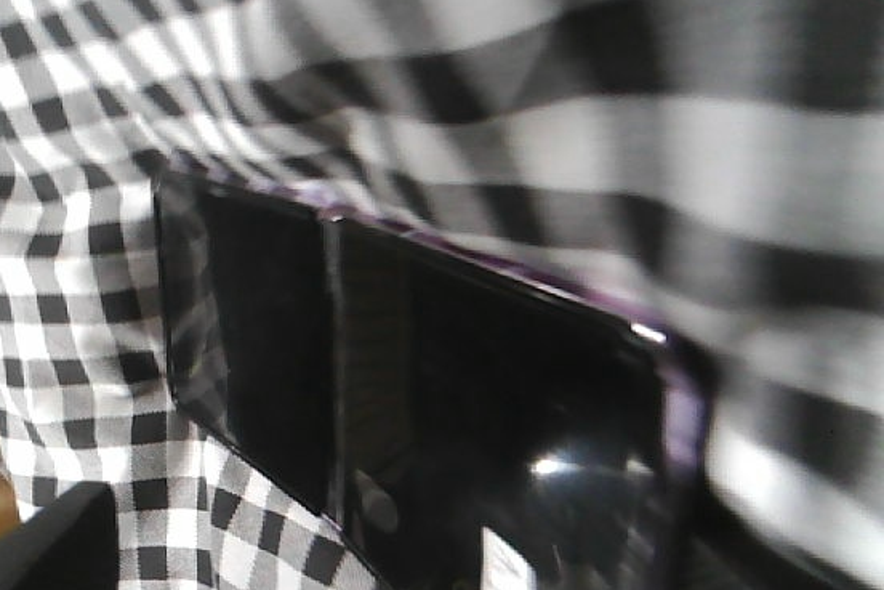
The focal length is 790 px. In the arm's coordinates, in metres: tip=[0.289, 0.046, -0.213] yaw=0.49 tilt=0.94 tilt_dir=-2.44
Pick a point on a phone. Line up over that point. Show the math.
Phone: pixel (500, 446)
Going straight down, the gripper lands at: (467, 488)
Offset right in the picture ~ 0.005 m
Offset up in the picture ~ 0.012 m
Picture right, in the arm's axes = (cos(yaw), sin(yaw)) = (cos(0.49), sin(0.49)) = (0.882, 0.471)
Picture up, in the arm's axes = (-sin(yaw), cos(yaw)) = (-0.471, 0.882)
Move = offset right * picture right + offset up * picture up = 0.005 * (0.882, 0.471) + 0.012 * (-0.471, 0.882) = (-0.001, 0.013) m
Goal = tip + move = (0.289, 0.046) + (-0.001, 0.013) = (0.288, 0.059) m
Distance to move = sqrt((-0.001)**2 + 0.013**2) = 0.013 m
Already lined up (within 0.02 m)? 0.013 < 0.02, so yes
